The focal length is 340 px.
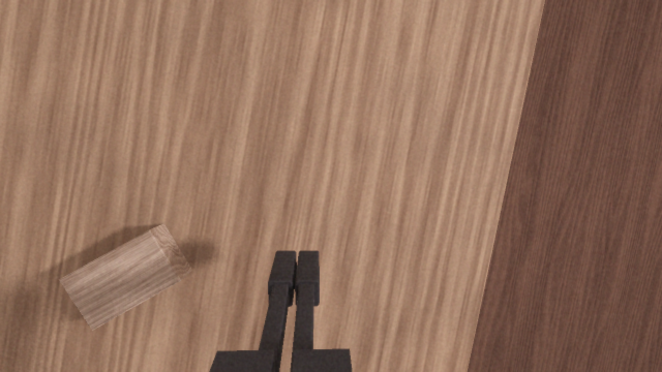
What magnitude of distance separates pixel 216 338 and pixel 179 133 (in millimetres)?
134

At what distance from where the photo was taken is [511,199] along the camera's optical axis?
1.106 meters

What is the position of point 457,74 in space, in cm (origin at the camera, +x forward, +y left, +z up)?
(22.6, -8.4, 7.4)

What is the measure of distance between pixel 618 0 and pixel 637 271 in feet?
2.957

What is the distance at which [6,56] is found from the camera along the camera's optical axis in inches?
7.92

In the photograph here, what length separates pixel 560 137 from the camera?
3.635 feet

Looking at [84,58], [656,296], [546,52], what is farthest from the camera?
[656,296]

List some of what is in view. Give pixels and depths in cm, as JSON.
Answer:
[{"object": "block", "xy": [126, 276], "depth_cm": 19.3}]

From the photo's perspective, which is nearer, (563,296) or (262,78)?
(262,78)

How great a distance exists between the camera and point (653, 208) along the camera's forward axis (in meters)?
1.153

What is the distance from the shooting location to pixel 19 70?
7.96 inches

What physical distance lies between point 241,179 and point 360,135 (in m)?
0.082

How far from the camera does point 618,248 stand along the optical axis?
1.150m

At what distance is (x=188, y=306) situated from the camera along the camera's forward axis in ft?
0.719

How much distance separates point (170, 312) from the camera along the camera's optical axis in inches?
8.60

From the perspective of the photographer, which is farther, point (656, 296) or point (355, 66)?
point (656, 296)

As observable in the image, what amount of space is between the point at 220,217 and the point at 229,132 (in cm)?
5.4

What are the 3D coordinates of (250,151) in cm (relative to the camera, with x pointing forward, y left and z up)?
(21.7, 5.1, 2.2)
